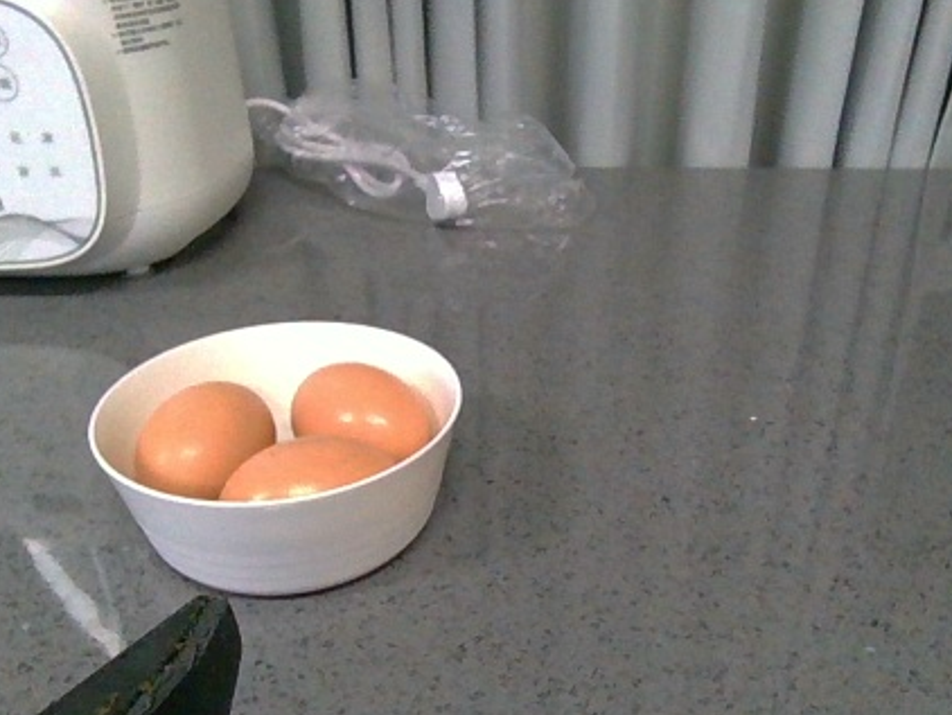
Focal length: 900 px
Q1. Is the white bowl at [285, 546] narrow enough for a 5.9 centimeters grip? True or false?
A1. False.

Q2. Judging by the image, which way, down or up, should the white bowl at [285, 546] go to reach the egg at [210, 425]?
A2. Up.

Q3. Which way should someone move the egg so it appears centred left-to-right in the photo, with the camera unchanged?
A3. Right.

